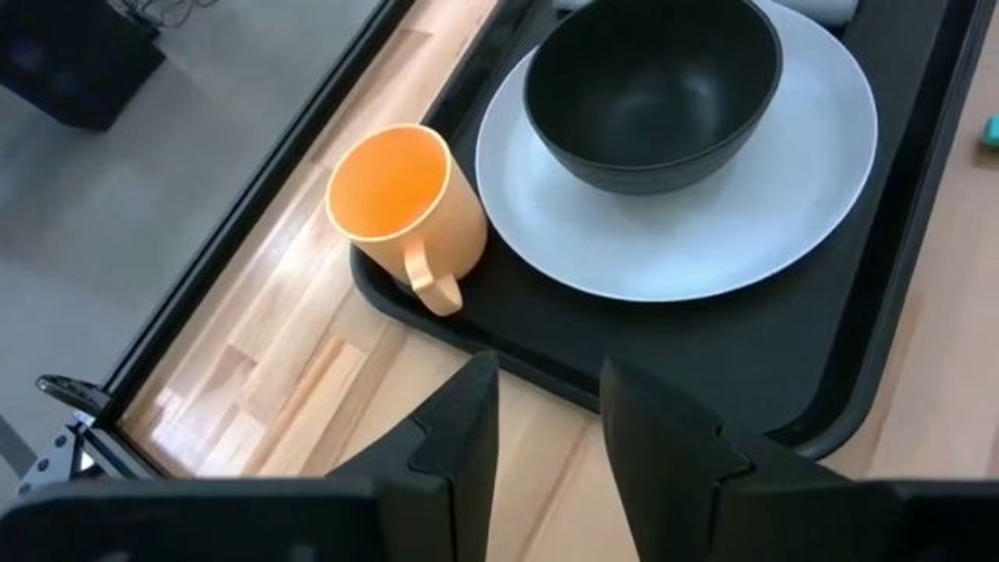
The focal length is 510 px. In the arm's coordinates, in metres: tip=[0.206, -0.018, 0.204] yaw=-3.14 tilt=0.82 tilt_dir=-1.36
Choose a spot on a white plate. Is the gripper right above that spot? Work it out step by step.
White plate: at (681, 244)
Going straight down, the gripper lands at: (599, 470)
Offset right in the picture: about 0.064 m
Offset up in the picture: about 0.138 m
Picture right, in the arm's axes = (cos(yaw), sin(yaw)) = (cos(-3.14), sin(-3.14)) = (-1.000, -0.002)
Picture up, in the arm's axes = (-sin(yaw), cos(yaw)) = (0.002, -1.000)
Move = offset right * picture right + offset up * picture up = 0.064 * (-1.000, -0.002) + 0.138 * (0.002, -1.000) = (-0.064, -0.138) m
Target = tip + move = (0.206, -0.018) + (-0.064, -0.138) = (0.142, -0.156) m
Length of the move = sqrt((-0.064)^2 + (-0.138)^2) = 0.152 m
Lined up (within 0.02 m)? 0.152 >= 0.02, so no
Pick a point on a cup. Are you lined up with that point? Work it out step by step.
Cup: at (403, 208)
Going straight down, the gripper lands at: (599, 470)
Offset right in the picture: about -0.126 m
Offset up in the picture: about 0.180 m
Picture right, in the arm's axes = (cos(yaw), sin(yaw)) = (cos(-3.14), sin(-3.14)) = (-1.000, -0.002)
Picture up, in the arm's axes = (-sin(yaw), cos(yaw)) = (0.002, -1.000)
Move = offset right * picture right + offset up * picture up = -0.126 * (-1.000, -0.002) + 0.180 * (0.002, -1.000) = (0.126, -0.180) m
Target = tip + move = (0.206, -0.018) + (0.126, -0.180) = (0.332, -0.198) m
Length of the move = sqrt(0.126^2 + (-0.180)^2) = 0.220 m
Lined up (within 0.02 m)? 0.220 >= 0.02, so no
